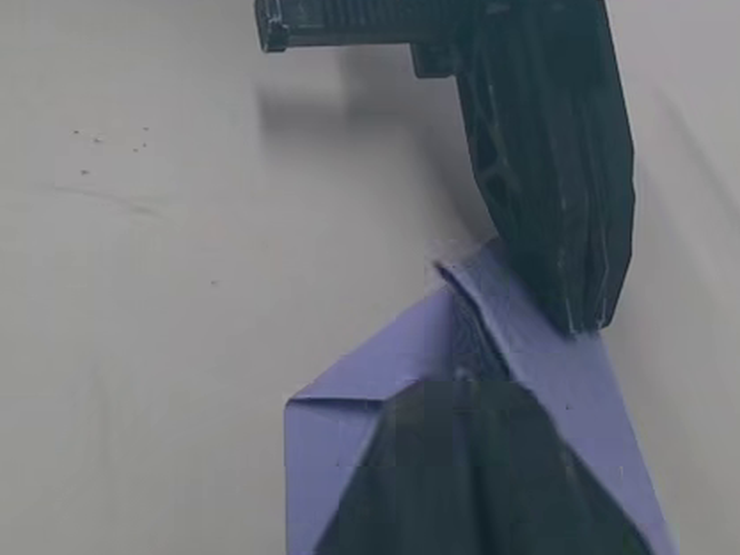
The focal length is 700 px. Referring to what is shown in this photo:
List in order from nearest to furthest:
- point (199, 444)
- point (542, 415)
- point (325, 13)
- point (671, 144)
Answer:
1. point (542, 415)
2. point (199, 444)
3. point (325, 13)
4. point (671, 144)

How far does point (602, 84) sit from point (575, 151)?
18mm

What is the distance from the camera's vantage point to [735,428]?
17.2cm

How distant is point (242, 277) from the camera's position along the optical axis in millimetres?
147

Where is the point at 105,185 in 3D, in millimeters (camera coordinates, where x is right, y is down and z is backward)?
(-56, -19, -150)

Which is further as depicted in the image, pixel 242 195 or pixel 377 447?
pixel 242 195

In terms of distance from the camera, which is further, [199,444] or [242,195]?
[242,195]

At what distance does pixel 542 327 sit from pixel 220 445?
2.96 inches

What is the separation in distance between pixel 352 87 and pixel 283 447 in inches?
4.44

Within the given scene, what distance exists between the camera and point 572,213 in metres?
0.150

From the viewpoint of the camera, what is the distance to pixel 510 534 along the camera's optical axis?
62 millimetres

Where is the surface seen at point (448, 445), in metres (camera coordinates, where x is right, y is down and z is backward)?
(0.008, 0.018, -0.072)

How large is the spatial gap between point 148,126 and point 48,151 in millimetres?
23

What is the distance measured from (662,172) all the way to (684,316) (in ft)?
0.211

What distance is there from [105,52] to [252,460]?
4.40 inches

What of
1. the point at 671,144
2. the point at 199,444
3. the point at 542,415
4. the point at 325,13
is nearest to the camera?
the point at 542,415

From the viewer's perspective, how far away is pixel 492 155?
163 millimetres

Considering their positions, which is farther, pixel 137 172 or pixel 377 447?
pixel 137 172

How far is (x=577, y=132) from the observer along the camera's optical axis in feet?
0.498

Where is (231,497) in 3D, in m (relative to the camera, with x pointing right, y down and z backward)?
(-0.023, 0.037, -0.117)

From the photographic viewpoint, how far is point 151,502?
112 millimetres

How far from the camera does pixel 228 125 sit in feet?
0.570

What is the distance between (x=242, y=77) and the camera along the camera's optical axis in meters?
0.187
